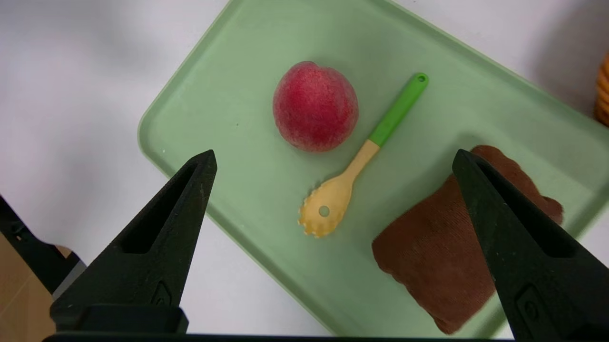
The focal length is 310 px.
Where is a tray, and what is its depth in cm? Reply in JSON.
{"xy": [229, 95], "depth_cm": 32.3}
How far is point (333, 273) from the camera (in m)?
0.280
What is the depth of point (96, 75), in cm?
36.4
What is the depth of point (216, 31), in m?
0.332
